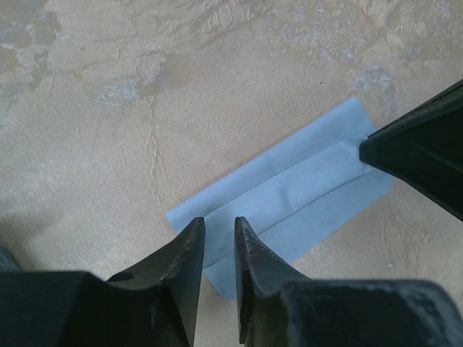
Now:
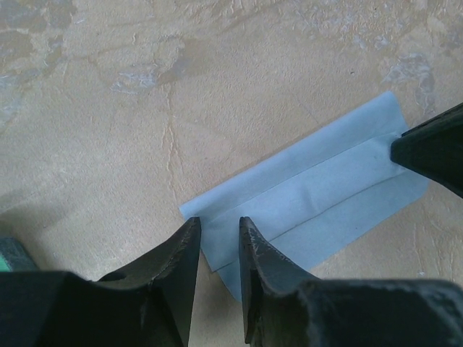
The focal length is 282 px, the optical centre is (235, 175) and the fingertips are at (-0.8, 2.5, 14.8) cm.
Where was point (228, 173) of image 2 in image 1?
[209, 178]
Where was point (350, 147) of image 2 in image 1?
[323, 149]
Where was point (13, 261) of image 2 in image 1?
[2, 268]
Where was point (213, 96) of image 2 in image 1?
[193, 106]
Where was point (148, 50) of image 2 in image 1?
[131, 64]
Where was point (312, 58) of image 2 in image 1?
[285, 70]
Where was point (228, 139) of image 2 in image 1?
[208, 146]
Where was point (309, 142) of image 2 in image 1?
[284, 147]
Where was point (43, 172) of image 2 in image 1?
[30, 181]
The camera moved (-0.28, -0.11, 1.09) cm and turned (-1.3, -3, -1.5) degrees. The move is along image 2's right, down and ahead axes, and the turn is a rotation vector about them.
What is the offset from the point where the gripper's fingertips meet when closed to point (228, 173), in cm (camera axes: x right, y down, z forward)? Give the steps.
Match in image 1: (209, 178)
Lens distortion: small
Without the rotation = (209, 178) rotated by (1.3, 3, 1.5) degrees = (224, 171)
Parallax in x = 224 - 228 = -4 px, too small to triangulate
Estimated depth ≈ 15.6 cm
Right of the camera = (x - centre x) * depth / focal length = (228 - 235) * 15.6 / 282 = -0.4 cm
Down from the camera = (y - centre y) * depth / focal length = (173 - 175) * 15.6 / 282 = -0.1 cm
Offset = (right, down, depth) - fingertips = (-0.4, -0.1, 15.6) - (-0.8, 2.5, 14.8) = (0.4, -2.6, 0.8) cm
Between the fingers? no
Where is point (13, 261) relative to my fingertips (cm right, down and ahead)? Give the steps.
Match in image 1: (2, 268)
Lens distortion: small
Without the rotation = (2, 268) rotated by (1.3, 3, 1.5) degrees = (25, 252)
Parallax in x = 25 - 13 = 12 px
Pixels from centre = 25 - 235 = -210 px
Depth = (focal length * move right - pixels from centre * move ahead) / parallax = (282 * (-0.28) - (-210) * 1.09) / 12 = (-78.96 - (-228.9)) / 12 = 149.94 / 12 = 12.5 cm
Right of the camera ≈ -10.0 cm
Down from the camera ≈ 3.8 cm
Offset = (right, down, depth) - fingertips = (-10.0, 3.8, 12.5) - (-0.8, 2.5, 14.8) = (-9.2, 1.3, -2.3) cm
Between the fingers? no
